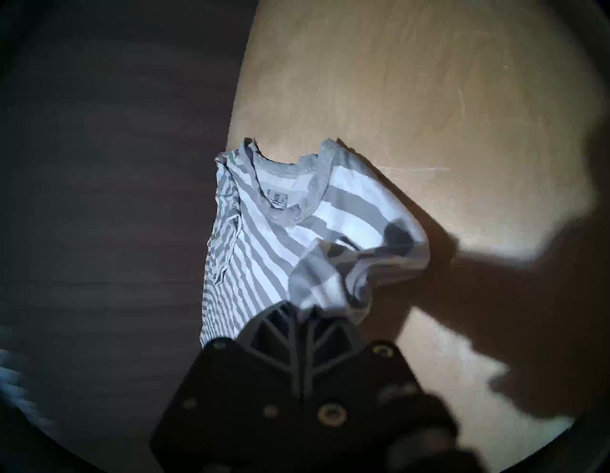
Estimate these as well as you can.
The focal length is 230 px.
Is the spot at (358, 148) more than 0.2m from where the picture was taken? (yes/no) no
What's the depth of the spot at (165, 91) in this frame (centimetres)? 74.5cm
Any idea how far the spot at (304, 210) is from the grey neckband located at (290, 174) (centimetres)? 5.0cm
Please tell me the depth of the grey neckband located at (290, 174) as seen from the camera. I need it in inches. 9.3in
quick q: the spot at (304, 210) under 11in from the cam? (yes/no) yes
